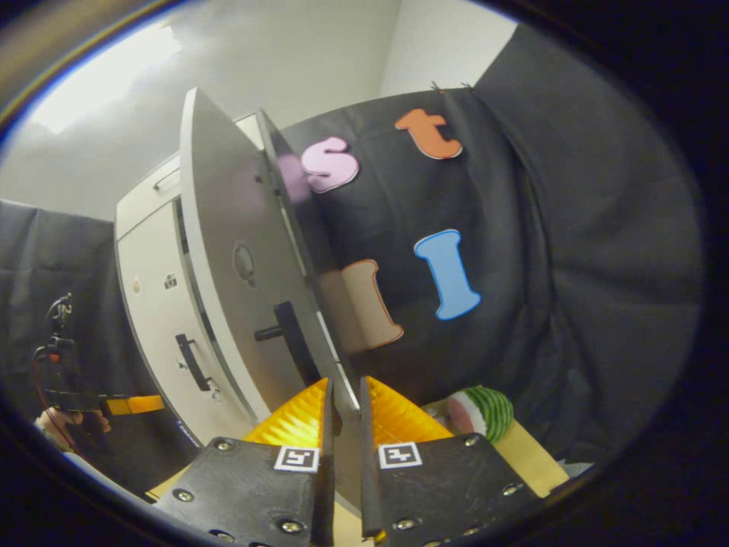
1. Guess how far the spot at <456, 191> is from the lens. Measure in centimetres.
Estimated at 60.3 centimetres.
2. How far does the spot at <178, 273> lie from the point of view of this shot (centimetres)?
I'd estimate 34.6 centimetres.
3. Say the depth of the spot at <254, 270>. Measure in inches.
Approximately 7.2 inches.
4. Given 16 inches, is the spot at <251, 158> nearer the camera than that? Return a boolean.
true
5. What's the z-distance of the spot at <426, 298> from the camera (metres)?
That's 0.623 metres.
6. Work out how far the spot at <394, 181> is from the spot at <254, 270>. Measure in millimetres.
The distance is about 553 millimetres.
